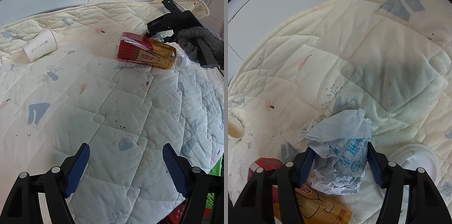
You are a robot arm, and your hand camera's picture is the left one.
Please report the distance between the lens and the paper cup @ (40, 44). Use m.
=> 0.229 m
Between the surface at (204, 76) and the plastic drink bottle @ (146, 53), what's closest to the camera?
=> the plastic drink bottle @ (146, 53)
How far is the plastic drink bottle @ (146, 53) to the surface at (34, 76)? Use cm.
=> 25.9 cm
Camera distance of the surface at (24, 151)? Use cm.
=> 14.7 cm
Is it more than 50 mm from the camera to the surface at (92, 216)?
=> yes
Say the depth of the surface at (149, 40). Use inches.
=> 9.4 in
